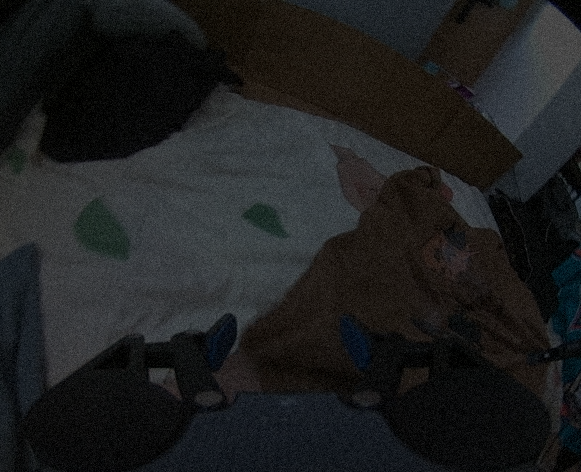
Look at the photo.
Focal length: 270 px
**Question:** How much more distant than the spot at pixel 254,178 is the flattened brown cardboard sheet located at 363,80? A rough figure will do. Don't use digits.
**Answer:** one hundred thirty-one millimetres

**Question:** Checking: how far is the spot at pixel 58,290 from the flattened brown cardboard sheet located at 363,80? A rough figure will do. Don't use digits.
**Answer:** six hundred twenty-nine millimetres

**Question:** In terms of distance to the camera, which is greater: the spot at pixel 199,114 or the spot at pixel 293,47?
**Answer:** the spot at pixel 293,47

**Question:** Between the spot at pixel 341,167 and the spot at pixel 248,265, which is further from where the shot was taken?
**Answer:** the spot at pixel 341,167

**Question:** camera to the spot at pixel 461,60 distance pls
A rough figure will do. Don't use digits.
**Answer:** five hundred fifty-nine millimetres

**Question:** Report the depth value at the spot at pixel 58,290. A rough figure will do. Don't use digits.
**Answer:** one hundred eighty millimetres

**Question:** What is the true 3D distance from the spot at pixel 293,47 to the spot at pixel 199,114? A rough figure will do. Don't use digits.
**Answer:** two hundred ninety-five millimetres

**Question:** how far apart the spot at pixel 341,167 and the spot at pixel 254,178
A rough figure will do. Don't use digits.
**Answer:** one hundred sixty-eight millimetres

